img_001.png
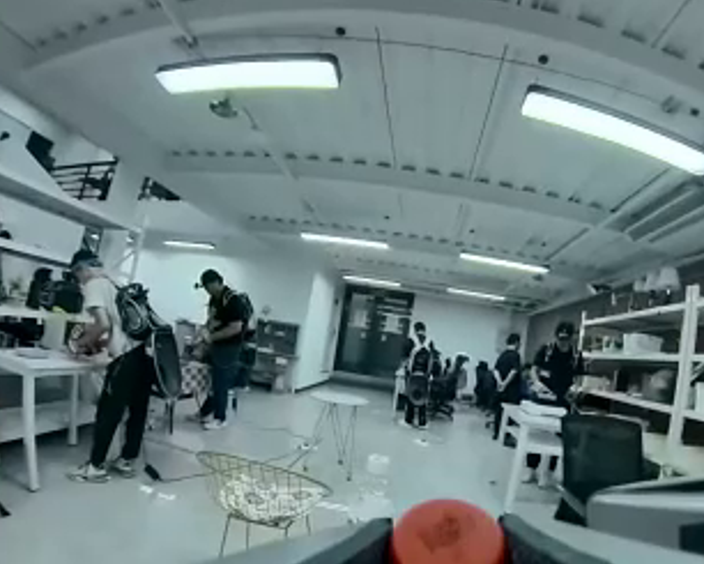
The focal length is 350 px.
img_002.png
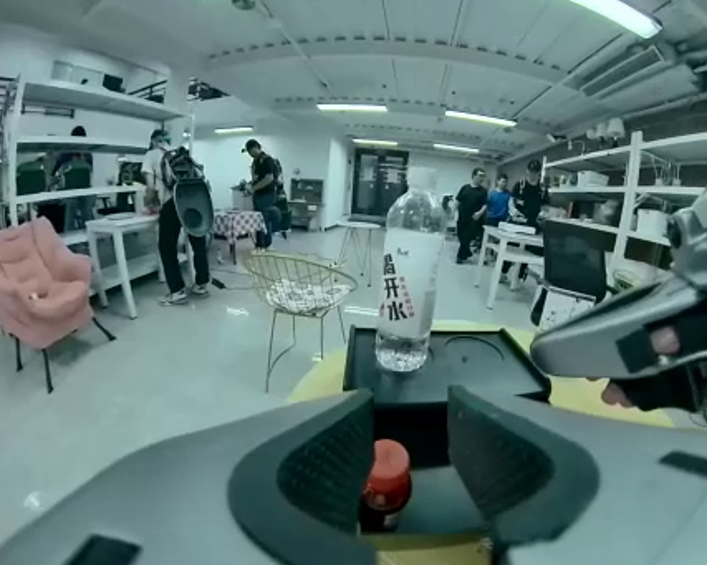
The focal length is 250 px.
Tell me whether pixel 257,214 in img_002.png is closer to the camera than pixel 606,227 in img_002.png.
No.

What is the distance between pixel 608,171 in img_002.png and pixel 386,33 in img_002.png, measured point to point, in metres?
3.34 meters.

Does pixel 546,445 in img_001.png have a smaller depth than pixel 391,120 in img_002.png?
Yes.

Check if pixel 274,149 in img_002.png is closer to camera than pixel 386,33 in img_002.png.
No.

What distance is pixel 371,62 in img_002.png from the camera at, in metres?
2.75 meters.

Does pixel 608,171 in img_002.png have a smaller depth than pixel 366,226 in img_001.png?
Yes.

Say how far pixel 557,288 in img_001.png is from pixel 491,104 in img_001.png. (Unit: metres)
3.17 meters.

